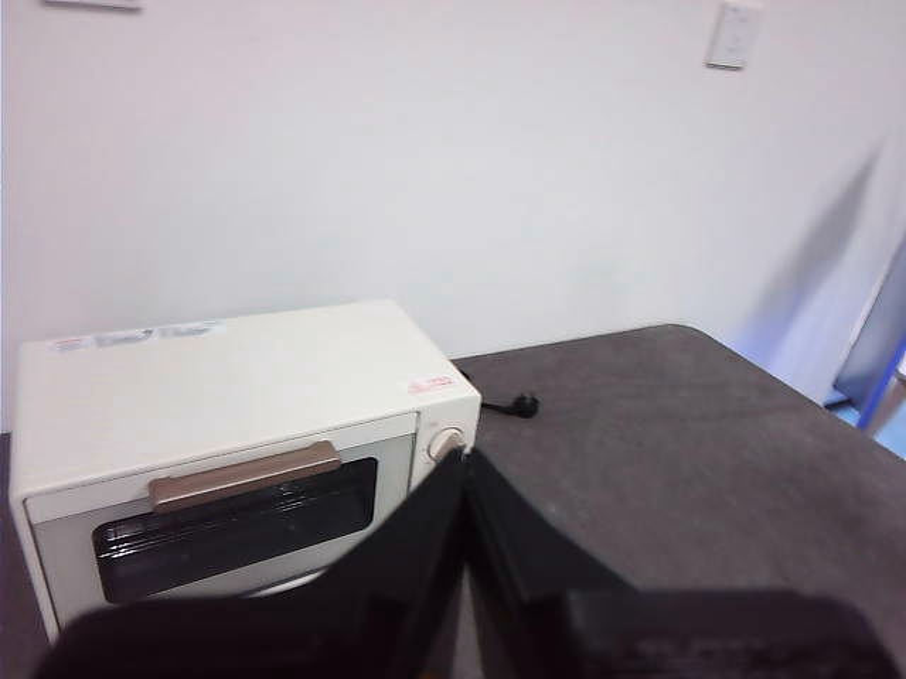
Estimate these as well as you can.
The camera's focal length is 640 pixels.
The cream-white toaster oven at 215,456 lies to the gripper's left.
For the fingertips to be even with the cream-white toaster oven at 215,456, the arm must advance 30.3 centimeters.
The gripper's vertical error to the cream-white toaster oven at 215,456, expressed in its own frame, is 17.6 centimeters down.
